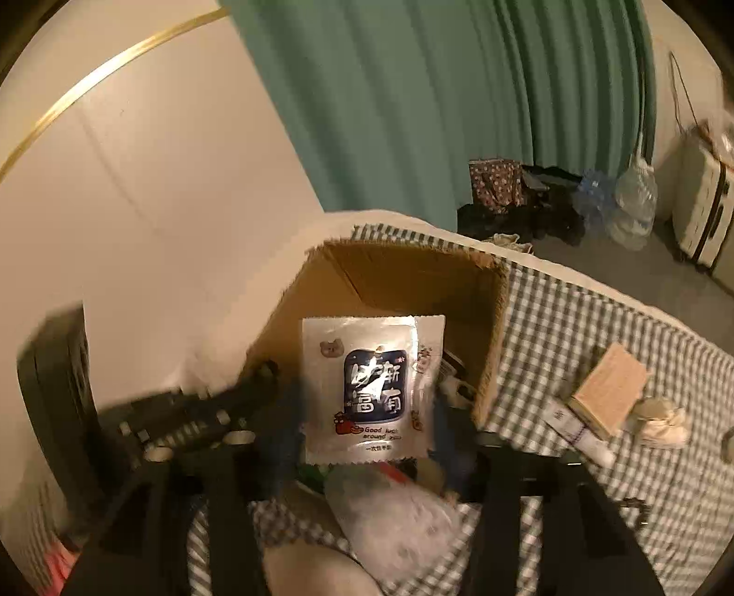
The point at [240, 245] sits 50 cm from the camera.
Relative to the camera, the point at [579, 229] sits at a depth of 104 cm.
In the real scene, the point at [240, 245] and the point at [504, 416] are separated by 51 cm, point to point.
In the depth comparison of the point at [175, 186] and the point at [504, 416], the closer one is the point at [504, 416].
Straight-line distance, the point at [175, 186] to the point at [579, 229]: 148 cm.
In this image, the point at [434, 240] is behind the point at [357, 336] by roughly 33 cm.
Seen from the camera, the point at [173, 216] lies at a depth of 38 cm.
